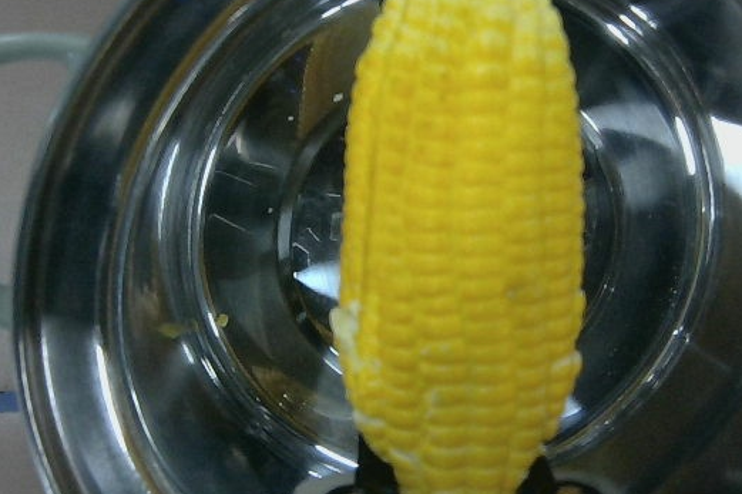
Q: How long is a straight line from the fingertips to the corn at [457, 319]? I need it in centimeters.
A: Close to 6.0 centimeters.
